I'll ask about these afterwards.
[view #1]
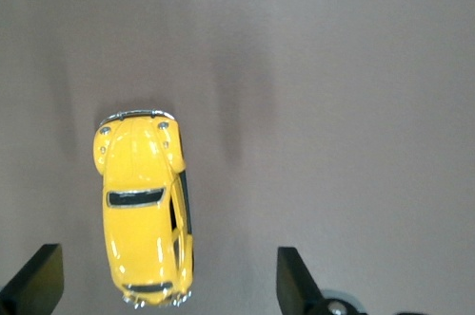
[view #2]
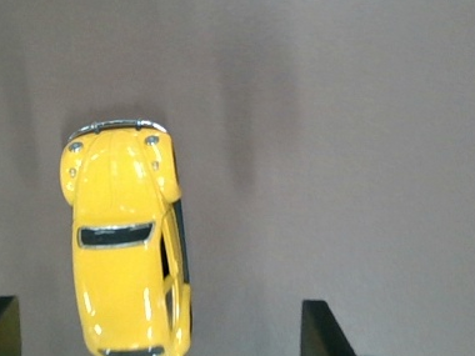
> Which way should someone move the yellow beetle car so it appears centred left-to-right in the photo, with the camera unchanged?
right
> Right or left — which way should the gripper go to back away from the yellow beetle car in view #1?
right
